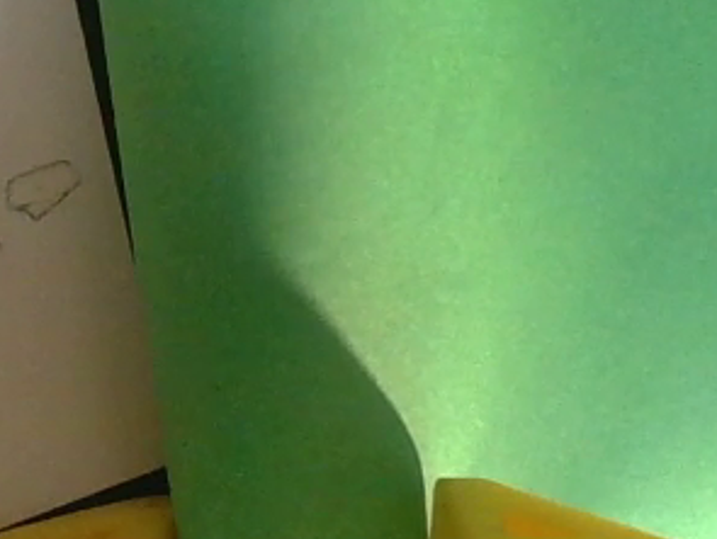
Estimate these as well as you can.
Is point (27, 277) more than 0.2 meters from where the picture was taken? (Y/N)
N.

Where along the depth axis is point (501, 234), counting from the camera? Tell me briefly.
It's about 0.099 meters away.

Say the depth of point (540, 338). Tell me briefly.
About 0.104 meters from the camera.

distance camera point (589, 481)
Tell me briefly.
0.113 meters or so.

Is it point (258, 426) or point (674, 307) that's farther from the camera? Tell me briefly.
point (674, 307)

Give me the range from the camera to point (288, 139). Tell me briefly.
The camera is 0.085 meters from point (288, 139).

Judging from the image, how far is point (674, 307) from point (258, 426)? Tell me briefly.
Straight line: 0.053 meters.

How much distance lies between point (27, 277) and point (540, 338), point to point? Tell me briefly.
0.053 meters or so.

